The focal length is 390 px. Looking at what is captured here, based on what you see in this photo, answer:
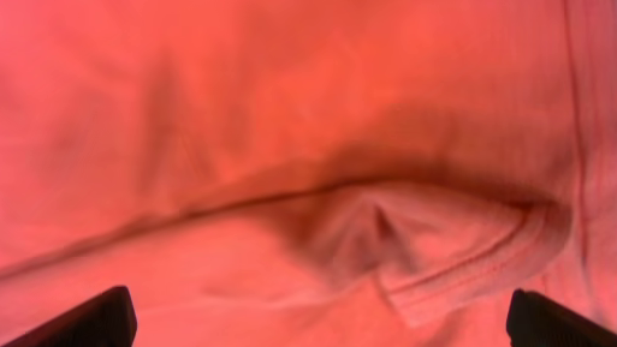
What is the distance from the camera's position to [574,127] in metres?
0.14

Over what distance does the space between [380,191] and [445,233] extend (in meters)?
0.03

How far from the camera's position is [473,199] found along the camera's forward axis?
149 mm

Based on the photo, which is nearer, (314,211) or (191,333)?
(314,211)

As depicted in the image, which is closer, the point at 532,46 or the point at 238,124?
the point at 532,46

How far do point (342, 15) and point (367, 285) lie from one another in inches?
4.32

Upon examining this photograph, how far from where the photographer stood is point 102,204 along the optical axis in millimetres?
179

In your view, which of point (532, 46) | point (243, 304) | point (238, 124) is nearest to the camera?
point (532, 46)

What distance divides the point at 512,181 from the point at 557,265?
40mm

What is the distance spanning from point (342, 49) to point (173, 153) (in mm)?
82

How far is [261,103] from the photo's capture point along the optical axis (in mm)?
155

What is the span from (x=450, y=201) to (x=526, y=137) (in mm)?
37

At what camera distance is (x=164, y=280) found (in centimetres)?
18.0

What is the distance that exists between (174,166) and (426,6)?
0.387ft

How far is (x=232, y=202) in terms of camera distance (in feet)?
0.55

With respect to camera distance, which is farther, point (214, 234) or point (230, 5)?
point (214, 234)

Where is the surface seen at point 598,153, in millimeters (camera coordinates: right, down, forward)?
(108, -8, 138)

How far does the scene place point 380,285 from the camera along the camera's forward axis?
16.5 cm

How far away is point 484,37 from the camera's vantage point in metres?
0.14

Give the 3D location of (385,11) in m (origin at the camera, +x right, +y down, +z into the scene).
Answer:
(0.028, -0.059, 0.138)

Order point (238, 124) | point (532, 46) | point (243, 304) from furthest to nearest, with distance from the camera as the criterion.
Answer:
point (243, 304), point (238, 124), point (532, 46)

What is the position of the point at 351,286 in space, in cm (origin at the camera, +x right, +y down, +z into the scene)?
(1.9, 4.8, 16.8)

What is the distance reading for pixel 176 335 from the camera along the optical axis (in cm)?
19.0
